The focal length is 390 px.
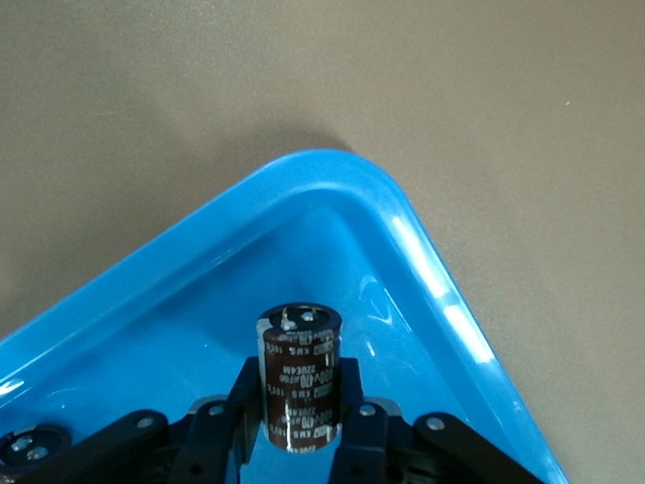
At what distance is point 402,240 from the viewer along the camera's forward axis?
0.460ft

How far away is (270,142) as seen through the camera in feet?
0.524

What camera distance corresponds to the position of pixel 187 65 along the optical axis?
150 millimetres

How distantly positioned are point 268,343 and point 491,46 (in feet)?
0.473

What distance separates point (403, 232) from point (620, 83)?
11.9 centimetres

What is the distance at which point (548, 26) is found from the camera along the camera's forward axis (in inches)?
6.16

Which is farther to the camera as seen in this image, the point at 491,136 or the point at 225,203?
the point at 491,136

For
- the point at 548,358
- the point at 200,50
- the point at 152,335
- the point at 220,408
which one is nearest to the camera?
the point at 220,408

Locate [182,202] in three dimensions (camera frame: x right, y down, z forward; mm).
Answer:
(-60, -18, 163)

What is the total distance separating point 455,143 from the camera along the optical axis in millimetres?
165

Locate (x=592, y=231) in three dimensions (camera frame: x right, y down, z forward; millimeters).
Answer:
(124, -7, 180)

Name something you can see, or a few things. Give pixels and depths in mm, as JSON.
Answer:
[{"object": "dark brown electrolytic capacitor", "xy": [299, 379], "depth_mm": 127}]

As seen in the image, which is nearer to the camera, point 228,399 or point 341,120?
point 228,399

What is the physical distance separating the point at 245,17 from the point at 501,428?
0.198m

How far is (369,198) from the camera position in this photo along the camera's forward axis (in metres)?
0.136

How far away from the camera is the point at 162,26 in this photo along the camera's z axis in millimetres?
146

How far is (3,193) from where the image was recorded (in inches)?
6.18

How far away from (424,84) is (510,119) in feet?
0.133
